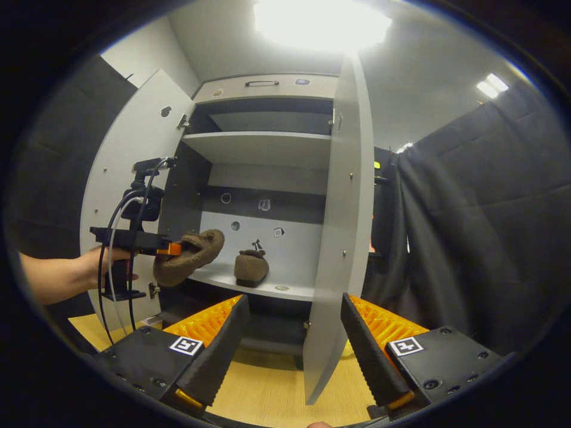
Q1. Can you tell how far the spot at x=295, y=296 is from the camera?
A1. Approximately 0.419 m.

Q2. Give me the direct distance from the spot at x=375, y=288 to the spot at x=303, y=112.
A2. Approximately 1.126 m.

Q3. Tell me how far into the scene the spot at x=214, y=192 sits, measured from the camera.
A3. Approximately 0.758 m.

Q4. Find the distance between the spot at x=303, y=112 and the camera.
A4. Approximately 0.554 m.

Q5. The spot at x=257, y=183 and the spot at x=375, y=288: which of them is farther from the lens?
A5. The spot at x=375, y=288.

